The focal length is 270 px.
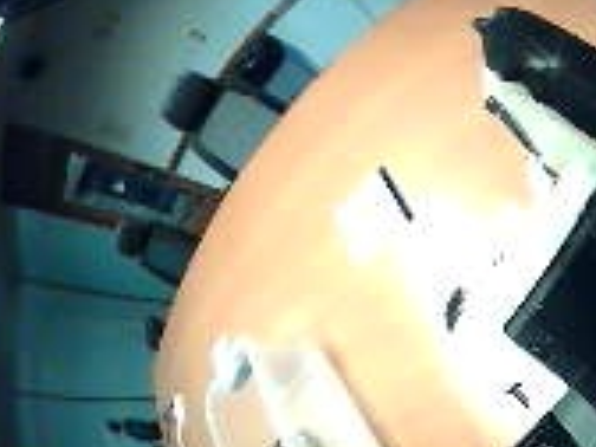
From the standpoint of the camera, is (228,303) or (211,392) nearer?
(211,392)

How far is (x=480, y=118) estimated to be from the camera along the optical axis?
0.40 metres

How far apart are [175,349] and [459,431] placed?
1.76 meters

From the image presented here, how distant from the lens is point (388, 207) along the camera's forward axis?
0.51m

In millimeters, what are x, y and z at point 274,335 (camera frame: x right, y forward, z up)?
(-74, 694, -290)

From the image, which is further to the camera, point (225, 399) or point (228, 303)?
point (228, 303)

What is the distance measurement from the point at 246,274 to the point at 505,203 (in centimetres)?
80.5

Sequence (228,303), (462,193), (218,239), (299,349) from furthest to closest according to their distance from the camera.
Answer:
1. (218,239)
2. (228,303)
3. (299,349)
4. (462,193)

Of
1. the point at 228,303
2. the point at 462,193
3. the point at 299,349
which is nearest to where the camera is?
the point at 462,193

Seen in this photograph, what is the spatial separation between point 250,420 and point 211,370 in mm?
555

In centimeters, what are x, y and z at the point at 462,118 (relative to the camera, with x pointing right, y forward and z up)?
(28.7, 43.4, 21.5)

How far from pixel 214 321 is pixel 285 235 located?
56.1 centimetres

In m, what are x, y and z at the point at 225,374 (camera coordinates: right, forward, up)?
(-0.168, 0.511, -0.293)

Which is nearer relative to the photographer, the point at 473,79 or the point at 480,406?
the point at 480,406

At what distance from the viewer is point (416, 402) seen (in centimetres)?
32.5

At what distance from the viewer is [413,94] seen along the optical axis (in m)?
0.57

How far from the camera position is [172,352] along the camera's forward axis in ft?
5.54

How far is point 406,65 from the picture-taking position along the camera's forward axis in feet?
2.07

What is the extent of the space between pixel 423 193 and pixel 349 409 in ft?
1.38

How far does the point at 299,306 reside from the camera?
639 mm

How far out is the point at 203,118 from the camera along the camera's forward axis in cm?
133.5

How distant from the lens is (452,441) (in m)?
0.26

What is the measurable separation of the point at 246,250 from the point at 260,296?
221 mm
